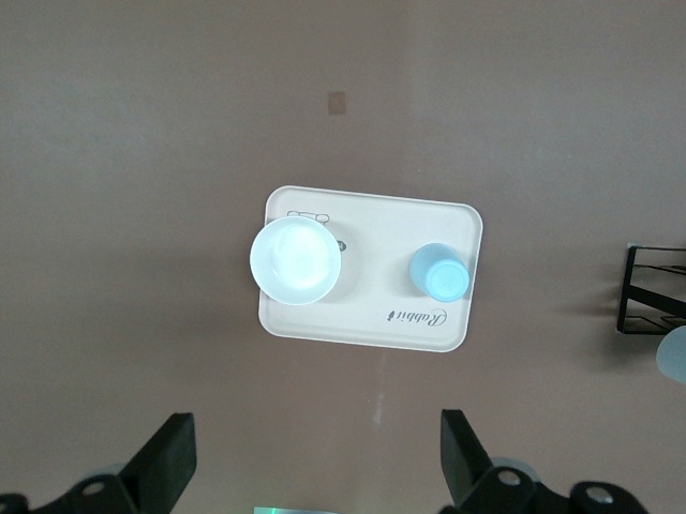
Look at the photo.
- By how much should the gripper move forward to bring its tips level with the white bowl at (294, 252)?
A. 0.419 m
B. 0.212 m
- A. 0.419 m
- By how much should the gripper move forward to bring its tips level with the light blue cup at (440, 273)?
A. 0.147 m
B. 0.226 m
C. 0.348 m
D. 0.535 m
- C. 0.348 m
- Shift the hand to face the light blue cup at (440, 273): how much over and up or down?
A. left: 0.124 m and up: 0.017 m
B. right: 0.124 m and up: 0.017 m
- B. right: 0.124 m and up: 0.017 m
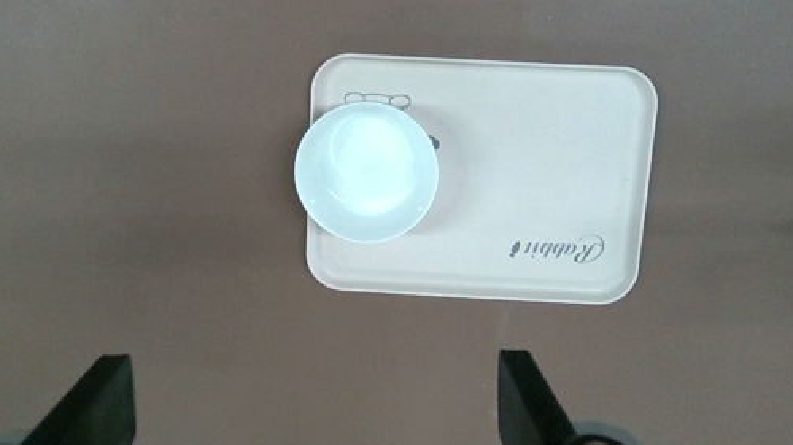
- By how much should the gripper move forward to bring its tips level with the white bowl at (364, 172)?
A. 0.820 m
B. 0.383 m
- B. 0.383 m
